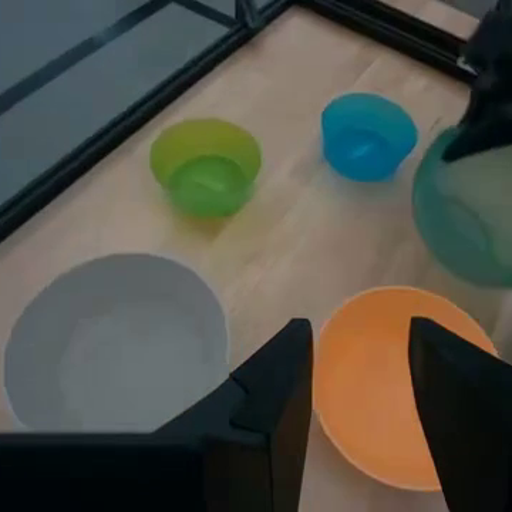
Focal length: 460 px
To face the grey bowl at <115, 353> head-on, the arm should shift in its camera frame down.
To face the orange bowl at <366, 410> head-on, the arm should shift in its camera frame down.
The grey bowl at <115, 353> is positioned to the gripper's left.
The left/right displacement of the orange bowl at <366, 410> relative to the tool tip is 2.9 cm to the right.
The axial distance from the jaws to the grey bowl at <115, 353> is 27.0 cm.
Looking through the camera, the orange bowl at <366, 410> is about 42.6 cm away.
